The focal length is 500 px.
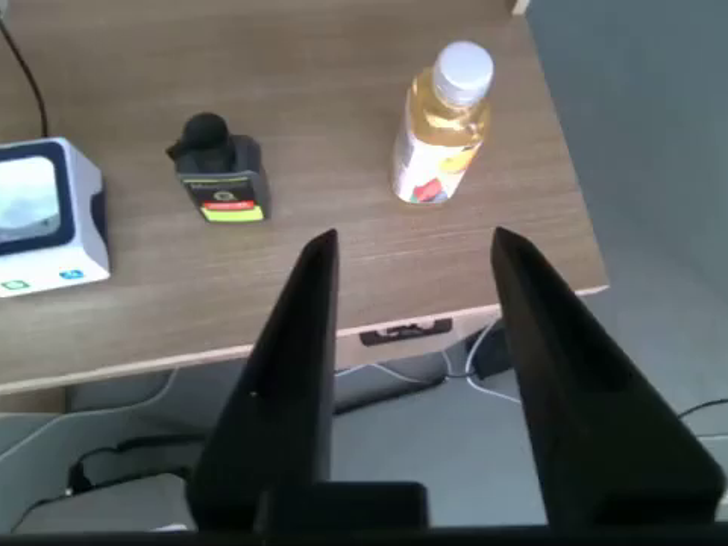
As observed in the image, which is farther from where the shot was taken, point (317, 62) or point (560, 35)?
point (560, 35)

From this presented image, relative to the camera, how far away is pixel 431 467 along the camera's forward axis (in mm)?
1183

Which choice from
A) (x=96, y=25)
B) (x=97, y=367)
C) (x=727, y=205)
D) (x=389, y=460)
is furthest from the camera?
(x=727, y=205)

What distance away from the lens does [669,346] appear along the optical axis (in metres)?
1.31

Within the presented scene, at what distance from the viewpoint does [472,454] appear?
47.27 inches

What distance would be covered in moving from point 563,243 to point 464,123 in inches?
8.48

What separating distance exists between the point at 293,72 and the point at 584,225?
0.35 m

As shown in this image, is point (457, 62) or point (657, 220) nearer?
point (457, 62)

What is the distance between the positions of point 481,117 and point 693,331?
1303mm

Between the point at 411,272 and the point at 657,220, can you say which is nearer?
the point at 411,272

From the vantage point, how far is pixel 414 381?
1.25 m

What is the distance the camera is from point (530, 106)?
0.55 meters

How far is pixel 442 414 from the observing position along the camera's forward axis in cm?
122.5

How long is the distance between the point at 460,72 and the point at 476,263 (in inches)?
8.38

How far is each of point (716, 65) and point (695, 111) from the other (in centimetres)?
22.5

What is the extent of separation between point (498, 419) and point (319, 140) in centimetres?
95.8

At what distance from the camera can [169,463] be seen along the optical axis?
3.420 feet

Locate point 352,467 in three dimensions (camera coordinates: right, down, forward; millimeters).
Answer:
(-27, 462, 1171)

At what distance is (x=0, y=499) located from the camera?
100.1cm

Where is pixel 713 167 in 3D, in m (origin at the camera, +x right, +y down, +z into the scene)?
(1.084, -0.328, 1.495)

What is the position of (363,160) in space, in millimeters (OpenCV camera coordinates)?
(-1, -118, 511)

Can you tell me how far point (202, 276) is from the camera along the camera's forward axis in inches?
18.25

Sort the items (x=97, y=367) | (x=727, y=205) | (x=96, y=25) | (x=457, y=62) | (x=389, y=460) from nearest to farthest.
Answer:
(x=457, y=62)
(x=97, y=367)
(x=96, y=25)
(x=389, y=460)
(x=727, y=205)
